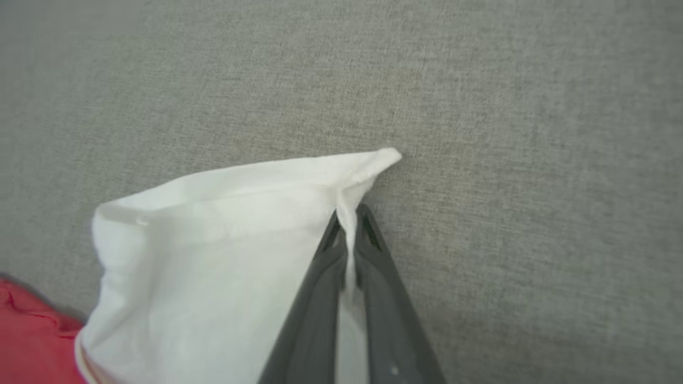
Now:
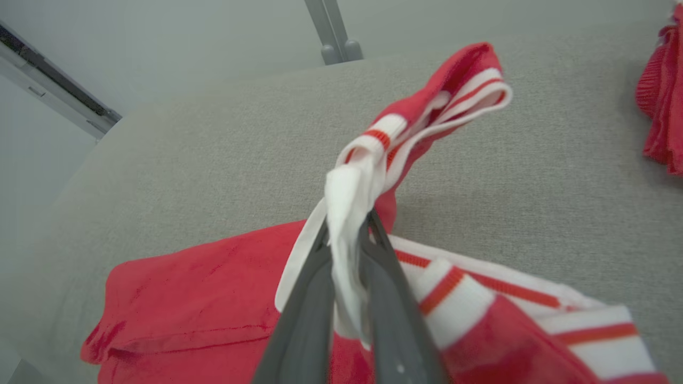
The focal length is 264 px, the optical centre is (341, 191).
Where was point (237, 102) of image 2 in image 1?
[58, 48]
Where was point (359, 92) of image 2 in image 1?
[302, 73]
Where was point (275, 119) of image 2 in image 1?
[107, 126]
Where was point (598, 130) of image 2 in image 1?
out of view
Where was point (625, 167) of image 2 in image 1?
out of view
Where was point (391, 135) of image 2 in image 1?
moved
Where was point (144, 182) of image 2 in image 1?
out of view
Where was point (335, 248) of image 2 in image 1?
moved
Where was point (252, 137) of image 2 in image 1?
[64, 172]
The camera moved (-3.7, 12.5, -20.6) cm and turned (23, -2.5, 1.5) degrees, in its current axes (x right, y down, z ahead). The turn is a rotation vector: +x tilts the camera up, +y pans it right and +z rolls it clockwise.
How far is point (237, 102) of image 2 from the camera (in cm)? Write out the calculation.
In image 1: (58, 48)
Lens distortion: too large to triangulate
Depth ~ 42.4 cm
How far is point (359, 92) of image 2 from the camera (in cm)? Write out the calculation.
In image 1: (302, 73)
Lens distortion: small
Corrected for the turn = (302, 73) rotated by (-23, 2.5, -1.5) degrees = (315, 187)
Shift in y = 187 - 92 = 95 px
Pixels from centre = 187 - 191 = -4 px
Depth = (focal length * move down - pixels from centre * move ahead) / shift = (264 * 12.5 - (-4) * (-20.6)) / 95 = (3300 - 82.4) / 95 = 3217.6 / 95 = 33.9 cm
